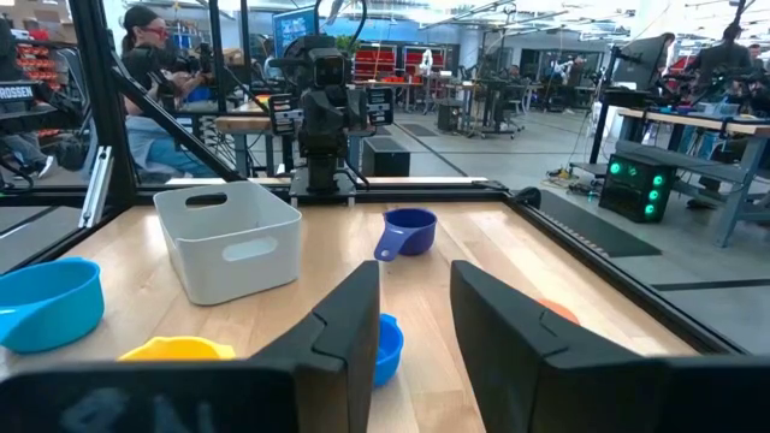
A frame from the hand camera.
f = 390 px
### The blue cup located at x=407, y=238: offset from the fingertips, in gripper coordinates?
Right: 22 mm, down: 148 mm and forward: 370 mm

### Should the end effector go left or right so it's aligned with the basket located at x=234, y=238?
Left

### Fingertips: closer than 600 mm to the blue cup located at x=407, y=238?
Yes

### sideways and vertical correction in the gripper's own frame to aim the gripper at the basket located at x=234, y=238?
Left: 166 mm and down: 107 mm

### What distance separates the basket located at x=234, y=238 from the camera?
~406 mm

